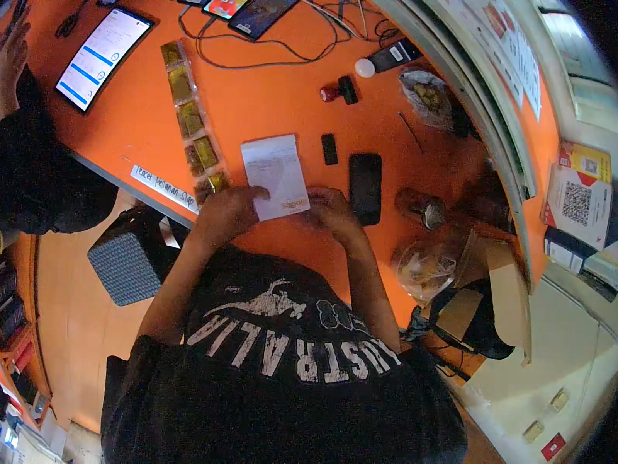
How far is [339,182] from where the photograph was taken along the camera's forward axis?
507mm

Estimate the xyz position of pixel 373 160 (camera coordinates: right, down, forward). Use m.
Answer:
(0.149, -0.161, 0.513)

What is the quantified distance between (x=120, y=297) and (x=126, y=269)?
0.483ft

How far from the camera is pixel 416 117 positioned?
1.596 feet

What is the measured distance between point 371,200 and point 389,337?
307 mm

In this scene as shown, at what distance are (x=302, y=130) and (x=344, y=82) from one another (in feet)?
0.49

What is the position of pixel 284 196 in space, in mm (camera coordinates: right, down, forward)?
(-47, -69, 459)

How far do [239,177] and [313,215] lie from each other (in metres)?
0.16

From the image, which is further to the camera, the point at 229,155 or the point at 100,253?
the point at 100,253

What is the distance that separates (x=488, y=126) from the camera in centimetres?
21.3

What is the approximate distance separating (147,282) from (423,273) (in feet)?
3.02

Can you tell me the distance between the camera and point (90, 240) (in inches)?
44.39

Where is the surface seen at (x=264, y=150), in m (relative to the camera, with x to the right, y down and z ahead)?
(-0.085, -0.160, 0.437)

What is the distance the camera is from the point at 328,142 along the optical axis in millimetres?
471

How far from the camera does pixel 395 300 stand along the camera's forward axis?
696 mm

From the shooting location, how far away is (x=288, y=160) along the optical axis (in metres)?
0.45

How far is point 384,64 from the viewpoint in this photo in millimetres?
431

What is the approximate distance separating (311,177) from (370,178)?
0.14m

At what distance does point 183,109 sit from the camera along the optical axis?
353 millimetres
